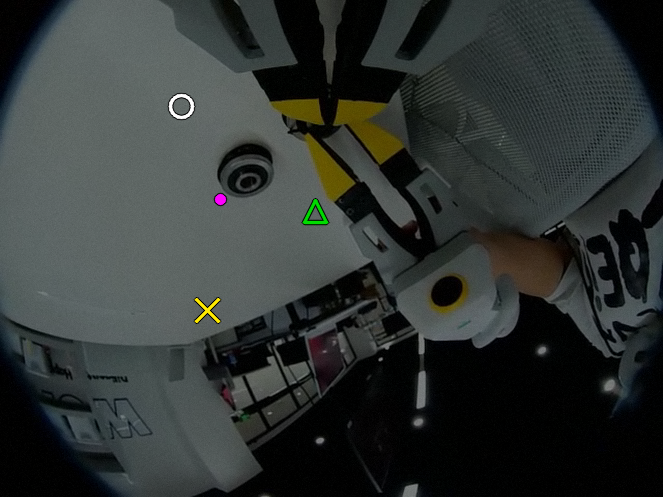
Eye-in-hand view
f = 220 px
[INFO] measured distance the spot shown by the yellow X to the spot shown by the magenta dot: 16.1 inches
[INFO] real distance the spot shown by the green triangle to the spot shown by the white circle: 7.8 inches
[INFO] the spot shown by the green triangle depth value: 10.6 inches
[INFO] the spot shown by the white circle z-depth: 3.7 inches
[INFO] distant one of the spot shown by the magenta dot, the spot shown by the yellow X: the spot shown by the yellow X
